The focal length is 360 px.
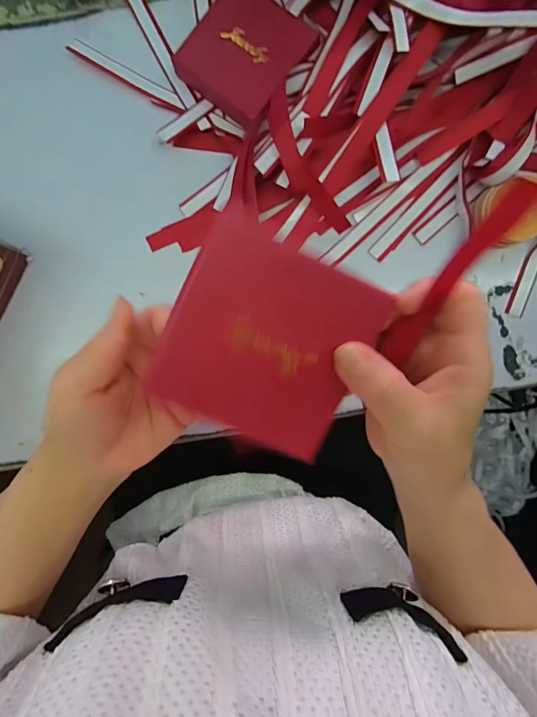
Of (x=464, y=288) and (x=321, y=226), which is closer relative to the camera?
(x=464, y=288)

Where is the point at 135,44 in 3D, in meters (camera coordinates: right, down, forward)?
(-0.118, -0.278, 0.307)

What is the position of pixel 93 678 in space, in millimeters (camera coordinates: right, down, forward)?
(-77, 139, 161)

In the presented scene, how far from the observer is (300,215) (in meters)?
0.32

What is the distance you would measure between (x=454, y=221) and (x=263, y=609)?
0.33 m

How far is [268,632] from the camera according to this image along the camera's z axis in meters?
0.20

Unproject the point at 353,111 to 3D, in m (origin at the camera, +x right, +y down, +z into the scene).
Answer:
(0.071, -0.206, 0.297)

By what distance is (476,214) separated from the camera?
31.8cm

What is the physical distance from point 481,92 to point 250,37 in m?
0.20

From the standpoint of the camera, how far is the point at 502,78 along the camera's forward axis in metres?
0.30

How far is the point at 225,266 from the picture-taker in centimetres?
15.1

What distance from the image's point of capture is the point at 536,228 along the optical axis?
0.31m

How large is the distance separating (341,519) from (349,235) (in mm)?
239

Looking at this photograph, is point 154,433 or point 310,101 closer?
point 154,433

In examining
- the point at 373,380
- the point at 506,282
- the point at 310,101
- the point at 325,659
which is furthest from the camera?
the point at 506,282

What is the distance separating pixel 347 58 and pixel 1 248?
1.050 ft

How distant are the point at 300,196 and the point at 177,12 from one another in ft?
0.66

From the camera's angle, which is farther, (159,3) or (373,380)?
(159,3)

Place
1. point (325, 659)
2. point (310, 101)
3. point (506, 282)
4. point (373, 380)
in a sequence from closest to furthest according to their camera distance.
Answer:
point (373, 380), point (325, 659), point (310, 101), point (506, 282)

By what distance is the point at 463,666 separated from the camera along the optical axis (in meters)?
0.21

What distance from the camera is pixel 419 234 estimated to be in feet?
1.07

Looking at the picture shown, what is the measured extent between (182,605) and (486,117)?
41.6cm

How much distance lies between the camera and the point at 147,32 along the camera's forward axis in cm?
30.7
